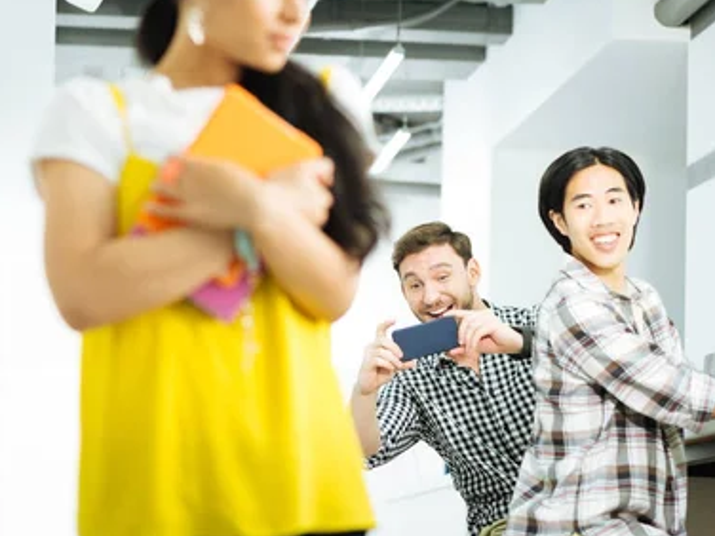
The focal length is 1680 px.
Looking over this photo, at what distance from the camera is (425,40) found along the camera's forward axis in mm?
10887

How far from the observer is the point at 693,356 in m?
8.24

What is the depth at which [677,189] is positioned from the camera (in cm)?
996

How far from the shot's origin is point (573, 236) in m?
3.07

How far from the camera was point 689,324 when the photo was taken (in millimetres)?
8140

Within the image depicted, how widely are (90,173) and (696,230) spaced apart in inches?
276

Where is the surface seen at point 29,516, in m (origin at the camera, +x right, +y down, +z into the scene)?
(-1.10, 0.83, 5.63)

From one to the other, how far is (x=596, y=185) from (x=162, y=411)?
1.78m

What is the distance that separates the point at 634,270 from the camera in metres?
9.82

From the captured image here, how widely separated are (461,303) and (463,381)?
0.67 ft

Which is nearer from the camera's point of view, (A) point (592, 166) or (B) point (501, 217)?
(A) point (592, 166)

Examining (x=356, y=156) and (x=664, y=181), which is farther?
(x=664, y=181)

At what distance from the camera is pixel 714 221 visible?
26.3 feet

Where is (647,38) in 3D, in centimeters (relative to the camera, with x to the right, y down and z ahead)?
(147, -116, 852)

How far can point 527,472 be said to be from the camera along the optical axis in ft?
9.63

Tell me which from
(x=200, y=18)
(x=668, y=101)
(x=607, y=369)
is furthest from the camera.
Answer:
(x=668, y=101)

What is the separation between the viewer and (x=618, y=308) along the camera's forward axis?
291 cm

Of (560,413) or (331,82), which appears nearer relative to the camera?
(331,82)

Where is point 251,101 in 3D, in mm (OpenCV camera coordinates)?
(-92, -146, 1471)

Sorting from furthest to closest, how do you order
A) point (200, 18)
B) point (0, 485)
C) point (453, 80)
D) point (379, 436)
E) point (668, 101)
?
1. point (453, 80)
2. point (668, 101)
3. point (0, 485)
4. point (379, 436)
5. point (200, 18)

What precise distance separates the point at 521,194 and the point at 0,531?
17.6 feet

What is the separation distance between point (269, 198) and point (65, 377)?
435 cm

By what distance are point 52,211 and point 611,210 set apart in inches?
68.7
